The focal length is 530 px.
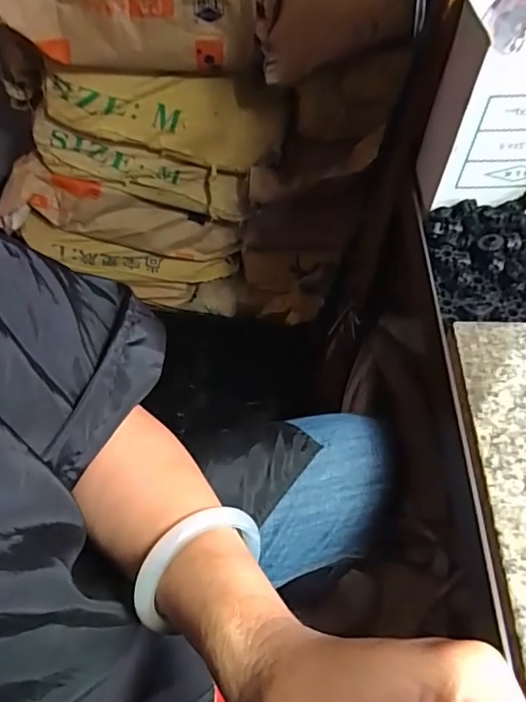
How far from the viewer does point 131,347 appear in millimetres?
297

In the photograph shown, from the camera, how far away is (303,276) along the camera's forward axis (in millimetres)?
1316

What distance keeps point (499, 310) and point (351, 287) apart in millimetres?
412

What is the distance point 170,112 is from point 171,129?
0.03 metres

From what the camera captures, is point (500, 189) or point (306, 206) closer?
point (500, 189)

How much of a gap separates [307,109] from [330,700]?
1.07m

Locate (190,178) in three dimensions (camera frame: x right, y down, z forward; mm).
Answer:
(-163, -344, 1102)

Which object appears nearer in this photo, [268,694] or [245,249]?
[268,694]

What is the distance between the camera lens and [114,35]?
84.6 centimetres

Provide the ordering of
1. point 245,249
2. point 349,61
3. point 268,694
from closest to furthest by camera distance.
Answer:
point 268,694, point 349,61, point 245,249

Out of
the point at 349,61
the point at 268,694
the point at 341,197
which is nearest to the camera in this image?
the point at 268,694

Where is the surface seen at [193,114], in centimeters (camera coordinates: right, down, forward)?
(-14.3, -42.7, 100.2)

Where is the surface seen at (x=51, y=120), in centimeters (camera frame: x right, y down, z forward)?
(-43.3, -45.0, 103.7)

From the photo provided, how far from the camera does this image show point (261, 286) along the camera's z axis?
4.424ft

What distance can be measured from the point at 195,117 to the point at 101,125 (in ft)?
0.59

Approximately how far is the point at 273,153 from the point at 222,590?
0.93 meters

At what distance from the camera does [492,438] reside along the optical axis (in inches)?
14.80

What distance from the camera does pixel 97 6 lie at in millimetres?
821

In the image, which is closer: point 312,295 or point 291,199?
point 291,199

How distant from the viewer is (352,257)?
82.5cm

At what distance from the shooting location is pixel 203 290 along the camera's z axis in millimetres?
1391

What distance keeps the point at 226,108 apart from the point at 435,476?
0.73 metres

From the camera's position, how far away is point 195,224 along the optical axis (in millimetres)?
1258
